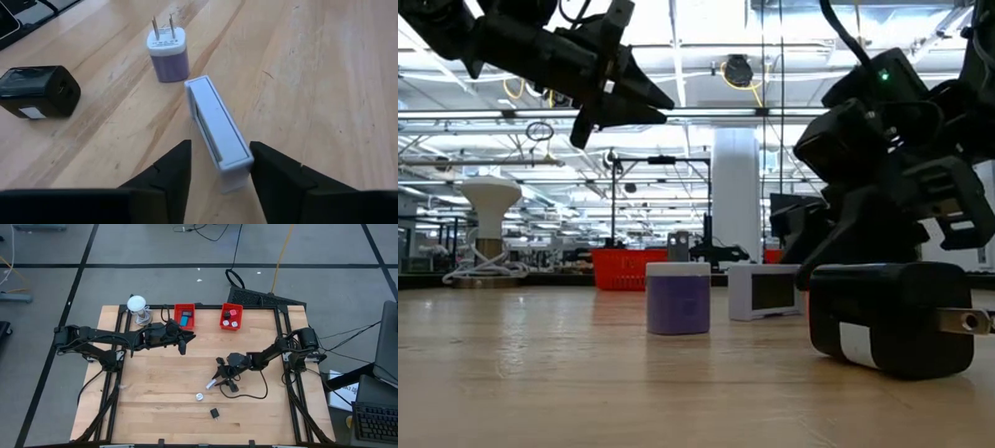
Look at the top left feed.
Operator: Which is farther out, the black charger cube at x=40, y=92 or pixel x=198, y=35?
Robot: pixel x=198, y=35
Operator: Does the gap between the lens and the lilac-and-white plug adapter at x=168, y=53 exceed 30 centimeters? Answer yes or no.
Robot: no
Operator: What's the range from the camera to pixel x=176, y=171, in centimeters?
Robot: 6.9 centimeters
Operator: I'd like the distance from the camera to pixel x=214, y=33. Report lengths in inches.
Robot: 8.7 inches
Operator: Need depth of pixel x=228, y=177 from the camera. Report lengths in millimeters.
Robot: 96 millimeters
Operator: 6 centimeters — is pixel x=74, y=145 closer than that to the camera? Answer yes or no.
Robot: no
